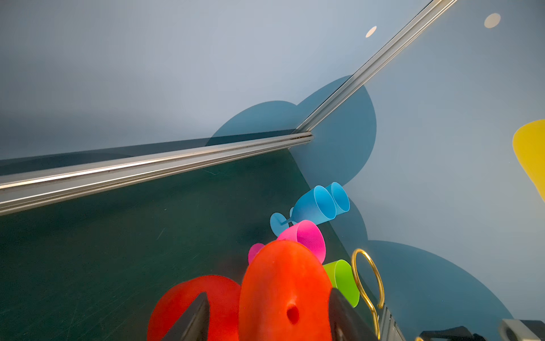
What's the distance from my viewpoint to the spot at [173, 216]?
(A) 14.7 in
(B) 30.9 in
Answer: (A)
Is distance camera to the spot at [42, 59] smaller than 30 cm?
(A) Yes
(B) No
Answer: (A)
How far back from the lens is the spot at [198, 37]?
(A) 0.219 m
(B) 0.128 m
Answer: (A)
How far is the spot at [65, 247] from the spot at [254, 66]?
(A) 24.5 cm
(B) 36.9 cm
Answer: (B)
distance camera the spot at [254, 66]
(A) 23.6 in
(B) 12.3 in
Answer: (B)
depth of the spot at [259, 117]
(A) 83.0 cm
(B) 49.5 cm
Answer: (B)
